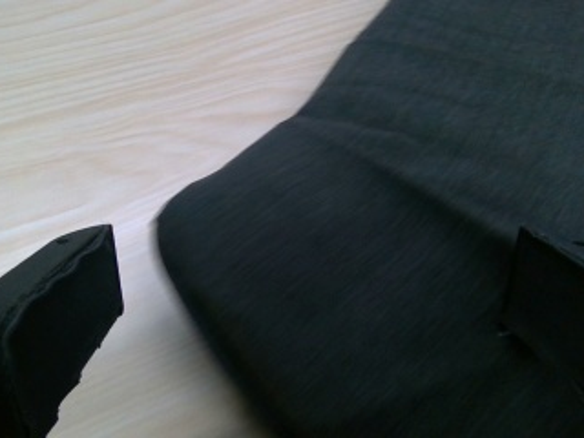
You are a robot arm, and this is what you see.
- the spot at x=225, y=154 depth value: 0.188 m
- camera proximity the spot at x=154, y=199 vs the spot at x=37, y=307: the spot at x=37, y=307
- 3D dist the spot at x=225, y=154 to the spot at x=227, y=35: 0.093 m
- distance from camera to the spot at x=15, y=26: 0.220 m
